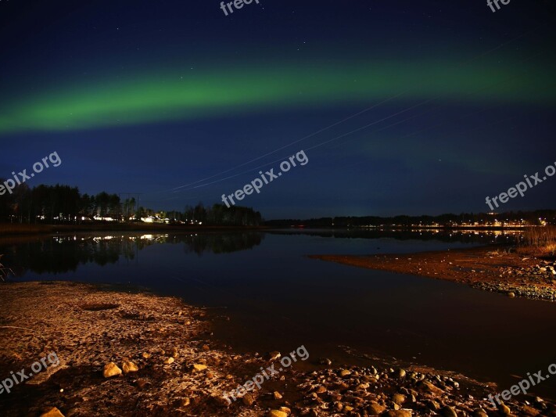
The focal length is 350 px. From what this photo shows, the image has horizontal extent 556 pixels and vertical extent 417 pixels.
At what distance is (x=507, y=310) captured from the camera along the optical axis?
1224 centimetres

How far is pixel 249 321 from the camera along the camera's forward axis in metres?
11.2

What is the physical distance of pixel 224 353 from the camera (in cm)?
808

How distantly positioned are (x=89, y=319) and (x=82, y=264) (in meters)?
17.4

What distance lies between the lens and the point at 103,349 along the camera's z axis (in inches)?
317

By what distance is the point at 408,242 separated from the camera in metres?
58.4

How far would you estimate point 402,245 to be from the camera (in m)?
49.9

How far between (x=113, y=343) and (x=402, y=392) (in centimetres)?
661

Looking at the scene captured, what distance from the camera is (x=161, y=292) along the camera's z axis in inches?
624

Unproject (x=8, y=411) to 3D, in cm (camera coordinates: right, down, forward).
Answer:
(-427, 321, 557)

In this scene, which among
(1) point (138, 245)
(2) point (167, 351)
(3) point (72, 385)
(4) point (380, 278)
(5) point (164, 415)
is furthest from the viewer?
(1) point (138, 245)

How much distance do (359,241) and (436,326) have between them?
171 ft

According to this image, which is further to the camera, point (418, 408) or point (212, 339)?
point (212, 339)

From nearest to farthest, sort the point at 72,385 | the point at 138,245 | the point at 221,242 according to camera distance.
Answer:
the point at 72,385
the point at 138,245
the point at 221,242

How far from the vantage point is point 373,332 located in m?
10.2

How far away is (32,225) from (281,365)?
294ft

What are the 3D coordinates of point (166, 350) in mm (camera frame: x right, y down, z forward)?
(-2536, 3245, 7927)

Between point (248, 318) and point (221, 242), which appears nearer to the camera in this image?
point (248, 318)

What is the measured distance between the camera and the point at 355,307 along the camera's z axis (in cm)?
1338

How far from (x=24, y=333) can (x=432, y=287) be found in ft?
53.2

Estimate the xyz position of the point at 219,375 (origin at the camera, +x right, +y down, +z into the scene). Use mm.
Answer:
(-1143, 3269, 6805)

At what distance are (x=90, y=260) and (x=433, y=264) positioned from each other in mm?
26511

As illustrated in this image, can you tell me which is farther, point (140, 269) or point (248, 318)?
point (140, 269)
